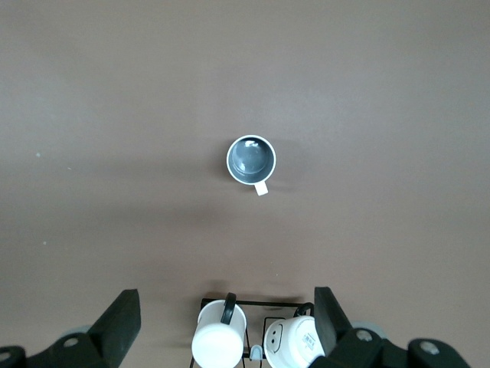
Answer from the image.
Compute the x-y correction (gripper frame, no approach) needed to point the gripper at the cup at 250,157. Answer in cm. It's 2.2 cm right and 6.5 cm up.
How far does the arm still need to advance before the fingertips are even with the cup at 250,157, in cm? About 42.8 cm along the axis.
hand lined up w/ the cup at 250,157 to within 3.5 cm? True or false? False.
